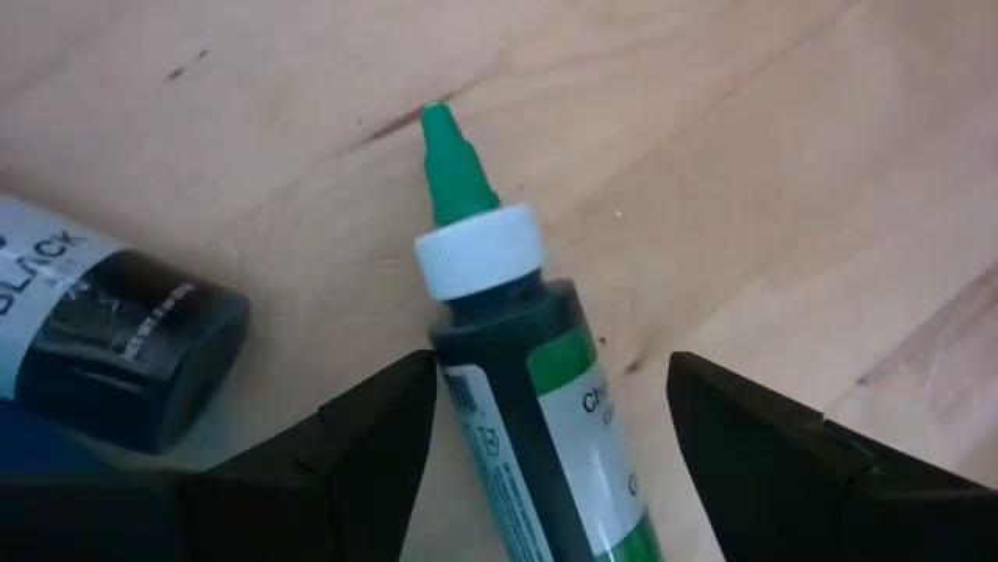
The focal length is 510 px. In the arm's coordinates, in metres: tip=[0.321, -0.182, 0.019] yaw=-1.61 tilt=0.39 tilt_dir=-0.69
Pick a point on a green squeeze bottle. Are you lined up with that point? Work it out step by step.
Green squeeze bottle: pixel (524, 377)
Spot straight below the gripper: (550, 374)
Gap right in the picture ≈ -0.008 m
Gap up in the picture ≈ 0.002 m
Picture right, in the arm's axes = (cos(yaw), sin(yaw)) = (cos(-1.61), sin(-1.61)) = (-0.039, -0.999)
Picture up, in the arm's axes = (-sin(yaw), cos(yaw)) = (0.999, -0.039)
Move = gap right × picture right + gap up × picture up = -0.008 × (-0.039, -0.999) + 0.002 × (0.999, -0.039) = (0.002, 0.008) m
Target = tip + move = (0.321, -0.182) + (0.002, 0.008) = (0.323, -0.174) m
Distance to move = √(0.002² + 0.008²) = 0.008 m
Lined up (within 0.02 m)? 0.008 < 0.02, so yes
